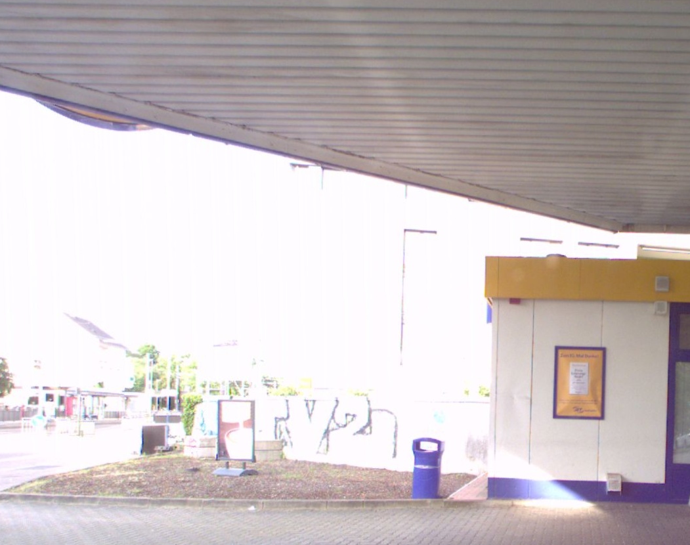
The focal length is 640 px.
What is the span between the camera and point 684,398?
8.17 meters

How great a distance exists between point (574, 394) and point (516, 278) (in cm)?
187

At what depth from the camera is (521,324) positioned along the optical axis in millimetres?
9151

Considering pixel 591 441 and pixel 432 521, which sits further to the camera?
pixel 591 441

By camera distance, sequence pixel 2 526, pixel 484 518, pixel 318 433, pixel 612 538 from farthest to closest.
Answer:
pixel 318 433
pixel 2 526
pixel 484 518
pixel 612 538

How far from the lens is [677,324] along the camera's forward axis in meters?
8.41

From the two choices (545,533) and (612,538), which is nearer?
(612,538)

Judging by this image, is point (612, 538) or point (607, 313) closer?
point (612, 538)

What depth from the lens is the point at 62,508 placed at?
11373 mm

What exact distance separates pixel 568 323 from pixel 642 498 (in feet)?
9.07

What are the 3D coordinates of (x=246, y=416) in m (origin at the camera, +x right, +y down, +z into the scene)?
(-1.93, 2.88, 13.87)

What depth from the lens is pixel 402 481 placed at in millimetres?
12147

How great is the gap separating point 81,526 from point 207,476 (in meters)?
4.18

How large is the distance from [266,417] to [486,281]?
12.8 m

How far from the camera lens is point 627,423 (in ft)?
27.3

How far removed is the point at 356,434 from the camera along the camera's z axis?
16.9 meters

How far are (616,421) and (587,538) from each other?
2591mm

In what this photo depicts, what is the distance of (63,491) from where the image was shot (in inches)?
499

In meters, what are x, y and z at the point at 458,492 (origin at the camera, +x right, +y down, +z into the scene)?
(1.70, 3.34, 9.69)

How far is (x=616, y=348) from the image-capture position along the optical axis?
8.61 meters

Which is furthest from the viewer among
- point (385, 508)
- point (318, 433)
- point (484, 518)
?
point (318, 433)

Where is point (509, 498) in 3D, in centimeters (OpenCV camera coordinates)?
(227, 312, 864)

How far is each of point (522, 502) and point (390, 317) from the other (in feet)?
106
